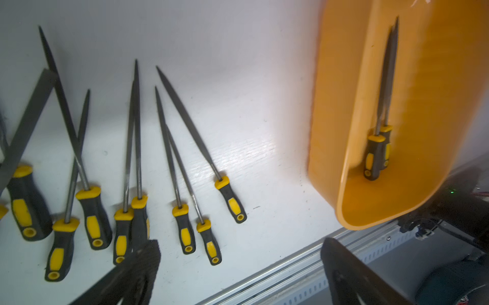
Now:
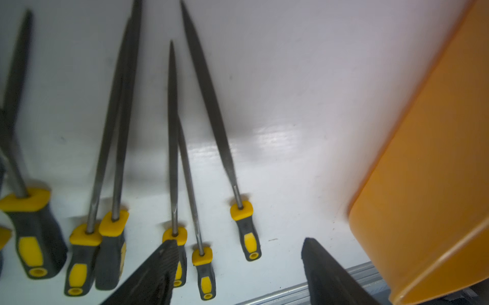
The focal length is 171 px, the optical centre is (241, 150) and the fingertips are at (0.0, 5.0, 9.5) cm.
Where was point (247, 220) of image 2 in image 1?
[227, 189]
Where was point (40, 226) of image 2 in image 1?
[97, 209]
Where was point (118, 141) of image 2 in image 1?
[135, 147]
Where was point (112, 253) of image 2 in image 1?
[141, 223]
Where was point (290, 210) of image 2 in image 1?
[261, 179]
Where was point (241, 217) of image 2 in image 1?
[221, 186]
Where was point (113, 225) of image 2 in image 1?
[139, 201]
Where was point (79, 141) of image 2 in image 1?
[114, 152]
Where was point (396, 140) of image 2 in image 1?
[314, 112]
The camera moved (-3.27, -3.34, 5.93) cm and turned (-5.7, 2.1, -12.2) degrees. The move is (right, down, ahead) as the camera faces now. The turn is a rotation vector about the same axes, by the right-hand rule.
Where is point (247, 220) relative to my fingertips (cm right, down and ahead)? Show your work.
Same point in image 1: (227, 189)
Lens distortion: small
Without the rotation = (227, 189) rotated by (5.7, -2.1, 12.2) degrees = (215, 167)
Shift in y = 167 - 220 = -53 px
Pixels from centre = 167 - 150 = 17 px
Depth = (focal length * move down - pixels from centre * move ahead) / shift = (171 * (-3.34) - 17 * 5.93) / (-53) = (-571.14 - 100.81) / (-53) = -671.95 / (-53) = 12.7 cm
Right of the camera ~ 0.5 cm
Down from the camera ~ 4.9 cm
Offset = (right, down, depth) - fingertips = (0.5, 4.9, 12.7) - (0.0, 5.0, 9.5) = (0.5, -0.1, 3.2) cm
Would closing now pinch that exact spot? no
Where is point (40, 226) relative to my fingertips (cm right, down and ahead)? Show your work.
Same point in image 1: (97, 209)
Lens distortion: small
Without the rotation = (97, 209) rotated by (5.7, -2.1, 12.2) degrees = (81, 160)
Shift in y = 160 - 226 = -66 px
Pixels from centre = 160 - 150 = 10 px
Depth = (focal length * move down - pixels from centre * move ahead) / shift = (171 * (-3.34) - 10 * 5.93) / (-66) = (-571.14 - 59.3) / (-66) = -630.44 / (-66) = 9.6 cm
Right of the camera ~ -11.4 cm
Down from the camera ~ 4.0 cm
Offset = (right, down, depth) - fingertips = (-11.4, 4.0, 9.6) - (0.0, 5.0, 9.5) = (-11.4, -1.0, 0.1) cm
Would closing now pinch that exact spot? no
